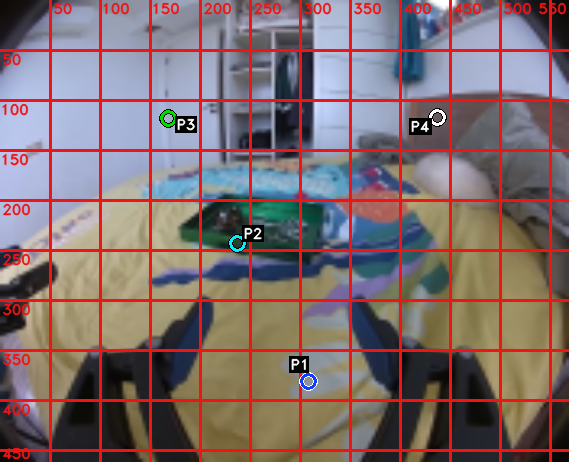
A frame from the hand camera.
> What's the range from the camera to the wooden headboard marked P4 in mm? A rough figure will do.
808 mm, roughly.
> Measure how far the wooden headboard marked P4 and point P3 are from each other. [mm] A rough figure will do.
That's roughly 2697 mm.
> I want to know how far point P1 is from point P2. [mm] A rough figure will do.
About 289 mm, straight-line.
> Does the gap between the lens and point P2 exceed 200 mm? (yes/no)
Yes.
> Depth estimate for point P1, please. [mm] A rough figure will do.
The depth is 204 mm.
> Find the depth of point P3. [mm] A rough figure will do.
Point P3 sits about 2110 mm away.
